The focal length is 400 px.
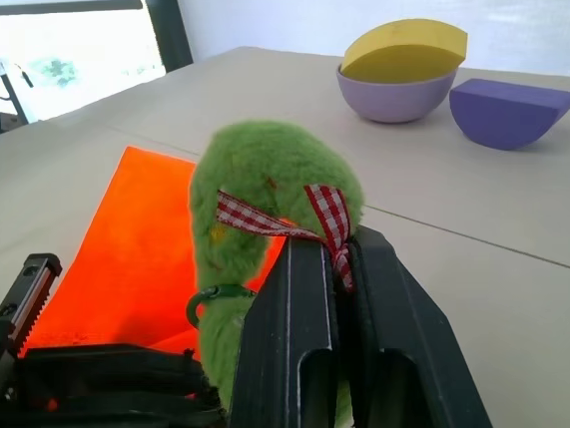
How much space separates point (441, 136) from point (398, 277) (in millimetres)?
376

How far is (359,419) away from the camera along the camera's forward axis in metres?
0.065

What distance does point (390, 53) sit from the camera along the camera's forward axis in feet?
1.444

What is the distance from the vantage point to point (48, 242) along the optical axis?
1.100 feet

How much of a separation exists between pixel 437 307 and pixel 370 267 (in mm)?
13

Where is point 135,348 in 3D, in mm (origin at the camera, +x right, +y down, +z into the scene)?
(-62, 56, 163)

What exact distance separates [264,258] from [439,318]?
0.176 feet

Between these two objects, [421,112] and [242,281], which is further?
[421,112]

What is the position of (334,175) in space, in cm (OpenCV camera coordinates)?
(1.1, -0.9, 9.0)

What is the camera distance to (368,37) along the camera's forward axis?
0.473m

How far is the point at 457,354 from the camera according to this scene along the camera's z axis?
5.9 cm

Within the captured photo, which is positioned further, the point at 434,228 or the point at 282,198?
the point at 434,228

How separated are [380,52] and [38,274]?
0.404 metres

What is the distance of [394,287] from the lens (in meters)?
0.067

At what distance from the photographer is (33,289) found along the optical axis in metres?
0.169

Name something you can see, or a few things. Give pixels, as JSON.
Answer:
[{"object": "green fuzzy ring", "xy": [267, 251]}]

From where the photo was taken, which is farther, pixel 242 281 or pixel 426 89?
pixel 426 89

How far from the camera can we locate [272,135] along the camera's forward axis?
0.096 metres
